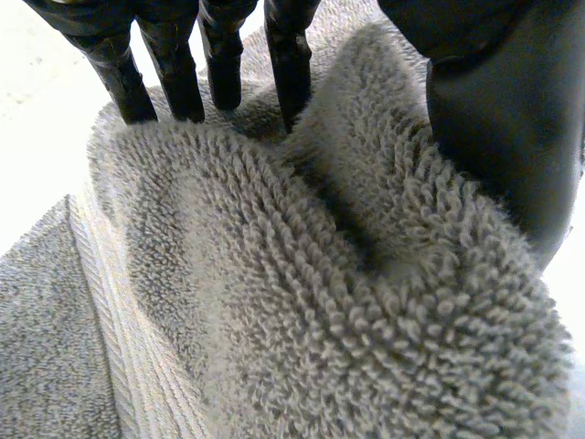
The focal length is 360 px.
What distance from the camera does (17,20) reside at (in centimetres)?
45.6

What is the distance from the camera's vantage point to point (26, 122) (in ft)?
1.458

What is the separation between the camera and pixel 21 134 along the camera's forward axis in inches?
16.65

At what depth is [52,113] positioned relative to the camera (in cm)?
42.6

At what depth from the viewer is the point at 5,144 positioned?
42.7 cm

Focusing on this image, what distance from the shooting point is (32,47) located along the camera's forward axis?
0.475m

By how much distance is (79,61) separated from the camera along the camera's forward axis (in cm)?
50.7
